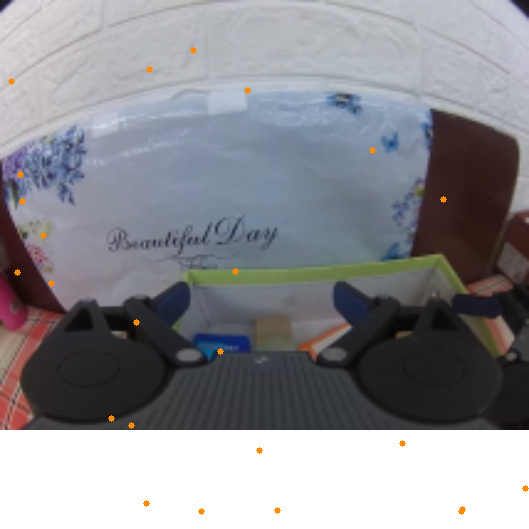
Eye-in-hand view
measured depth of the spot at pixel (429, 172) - 0.202 m
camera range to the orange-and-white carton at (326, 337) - 0.235 m
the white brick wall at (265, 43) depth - 0.164 m
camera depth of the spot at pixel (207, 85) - 0.179 m
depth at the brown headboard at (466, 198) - 0.217 m
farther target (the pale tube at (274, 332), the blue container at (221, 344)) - The pale tube
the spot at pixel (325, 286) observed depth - 0.237 m
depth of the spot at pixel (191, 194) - 0.201 m
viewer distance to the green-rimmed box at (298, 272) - 0.230 m
